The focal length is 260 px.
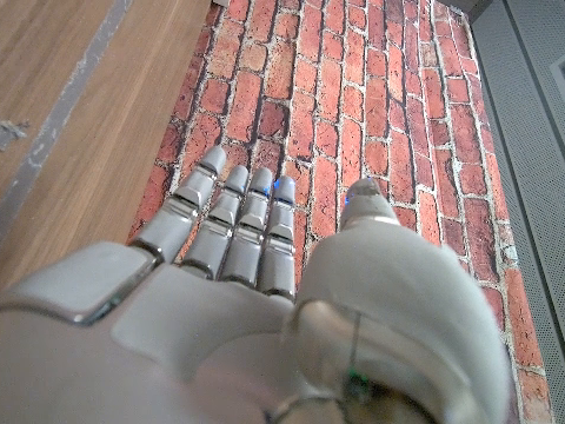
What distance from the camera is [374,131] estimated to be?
69.4 cm

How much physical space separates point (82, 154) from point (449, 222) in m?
0.733

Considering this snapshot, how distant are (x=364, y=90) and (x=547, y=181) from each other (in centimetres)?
120.1

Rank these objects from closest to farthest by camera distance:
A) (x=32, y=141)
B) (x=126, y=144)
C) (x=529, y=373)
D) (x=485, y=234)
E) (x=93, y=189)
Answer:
(x=32, y=141)
(x=93, y=189)
(x=126, y=144)
(x=529, y=373)
(x=485, y=234)

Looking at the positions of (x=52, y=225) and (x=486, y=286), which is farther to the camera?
(x=486, y=286)

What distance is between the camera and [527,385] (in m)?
0.562

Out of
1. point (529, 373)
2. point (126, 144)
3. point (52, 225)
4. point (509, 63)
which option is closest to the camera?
point (52, 225)

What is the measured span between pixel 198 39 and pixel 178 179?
14.07 inches

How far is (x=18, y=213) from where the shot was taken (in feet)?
0.537

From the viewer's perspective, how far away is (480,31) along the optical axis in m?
1.831

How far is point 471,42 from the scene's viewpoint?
986 mm

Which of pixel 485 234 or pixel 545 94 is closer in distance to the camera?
pixel 485 234

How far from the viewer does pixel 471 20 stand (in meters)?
1.905

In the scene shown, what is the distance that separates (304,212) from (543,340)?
4.141ft

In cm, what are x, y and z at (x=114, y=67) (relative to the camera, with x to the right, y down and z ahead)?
(-17.0, -13.4, 25.5)

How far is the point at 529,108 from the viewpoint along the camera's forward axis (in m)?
1.500

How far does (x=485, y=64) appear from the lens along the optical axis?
1755 mm

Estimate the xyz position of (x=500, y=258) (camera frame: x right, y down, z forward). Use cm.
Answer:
(49.7, 10.0, 64.6)

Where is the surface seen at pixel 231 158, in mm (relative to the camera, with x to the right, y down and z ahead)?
(-107, -100, 529)

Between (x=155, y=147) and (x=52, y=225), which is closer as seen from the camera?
(x=52, y=225)

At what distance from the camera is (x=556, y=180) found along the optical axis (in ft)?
4.352

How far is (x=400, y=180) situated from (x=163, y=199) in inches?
21.31

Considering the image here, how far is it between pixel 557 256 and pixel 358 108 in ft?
3.905
